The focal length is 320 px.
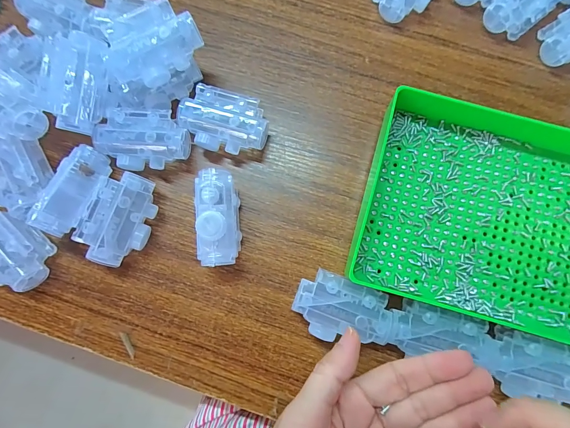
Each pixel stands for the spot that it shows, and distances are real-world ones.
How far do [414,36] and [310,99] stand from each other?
110 mm

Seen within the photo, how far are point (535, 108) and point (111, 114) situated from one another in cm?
34.9

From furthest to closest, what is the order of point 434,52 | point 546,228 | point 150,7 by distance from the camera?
point 434,52
point 546,228
point 150,7

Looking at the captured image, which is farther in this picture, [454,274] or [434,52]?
[434,52]

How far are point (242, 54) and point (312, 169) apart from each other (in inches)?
4.79

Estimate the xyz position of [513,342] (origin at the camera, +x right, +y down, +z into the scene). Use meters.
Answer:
(0.157, 0.088, 0.221)

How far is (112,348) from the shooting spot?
245 millimetres

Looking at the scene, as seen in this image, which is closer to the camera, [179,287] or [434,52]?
[179,287]

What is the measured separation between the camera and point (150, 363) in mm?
244

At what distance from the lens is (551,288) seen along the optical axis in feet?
0.779

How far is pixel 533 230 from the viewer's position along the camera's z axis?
24.4 cm

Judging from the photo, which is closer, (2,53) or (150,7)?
(150,7)

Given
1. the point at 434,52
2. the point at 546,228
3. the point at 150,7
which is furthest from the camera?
the point at 434,52

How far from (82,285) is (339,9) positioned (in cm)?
31.9

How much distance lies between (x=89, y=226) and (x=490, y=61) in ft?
1.162

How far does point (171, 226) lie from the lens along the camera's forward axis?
26.1cm

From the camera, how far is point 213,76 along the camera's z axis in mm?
279

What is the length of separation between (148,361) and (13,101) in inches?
8.20

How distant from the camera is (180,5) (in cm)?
29.3

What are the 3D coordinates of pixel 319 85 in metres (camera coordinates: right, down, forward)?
(0.030, -0.111, 0.279)

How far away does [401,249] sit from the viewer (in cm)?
24.5

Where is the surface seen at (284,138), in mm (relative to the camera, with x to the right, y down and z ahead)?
(0, -64, 273)

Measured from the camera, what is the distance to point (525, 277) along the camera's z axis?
23.9cm
